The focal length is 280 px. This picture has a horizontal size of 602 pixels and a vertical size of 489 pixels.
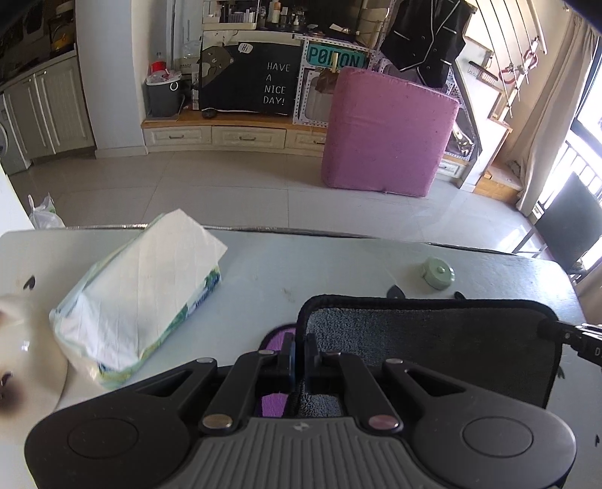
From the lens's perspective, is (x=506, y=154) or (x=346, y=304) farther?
(x=506, y=154)

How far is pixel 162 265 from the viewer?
23.0 cm

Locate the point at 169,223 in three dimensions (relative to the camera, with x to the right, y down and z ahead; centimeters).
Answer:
(-12.1, -4.7, 23.8)

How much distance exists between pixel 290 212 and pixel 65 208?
1452mm

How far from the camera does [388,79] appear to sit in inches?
45.10

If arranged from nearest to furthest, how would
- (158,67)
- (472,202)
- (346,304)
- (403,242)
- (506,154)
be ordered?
1. (346,304)
2. (403,242)
3. (158,67)
4. (472,202)
5. (506,154)

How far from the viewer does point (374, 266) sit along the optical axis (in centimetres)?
36.0

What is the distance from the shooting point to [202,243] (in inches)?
9.29

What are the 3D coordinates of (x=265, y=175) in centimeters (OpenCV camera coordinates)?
(-20.8, -60.0, 162.4)

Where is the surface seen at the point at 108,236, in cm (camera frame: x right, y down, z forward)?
(-26.5, -5.2, 32.2)

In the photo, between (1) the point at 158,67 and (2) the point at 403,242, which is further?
(1) the point at 158,67

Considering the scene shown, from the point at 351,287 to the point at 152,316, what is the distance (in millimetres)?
225

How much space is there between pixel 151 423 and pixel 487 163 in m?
2.47

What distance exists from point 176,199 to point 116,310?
1.40 meters

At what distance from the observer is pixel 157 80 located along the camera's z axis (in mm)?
1294

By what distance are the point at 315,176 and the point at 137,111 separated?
4.179 ft

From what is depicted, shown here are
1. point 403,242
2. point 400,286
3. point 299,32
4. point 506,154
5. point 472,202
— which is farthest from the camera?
point 506,154

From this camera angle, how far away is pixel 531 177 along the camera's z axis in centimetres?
179.9

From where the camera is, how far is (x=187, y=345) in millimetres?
264

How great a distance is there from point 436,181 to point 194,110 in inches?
73.84

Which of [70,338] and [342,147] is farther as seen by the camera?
[342,147]

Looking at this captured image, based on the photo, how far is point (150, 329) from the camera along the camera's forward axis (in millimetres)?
215

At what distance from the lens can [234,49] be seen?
121.0 cm
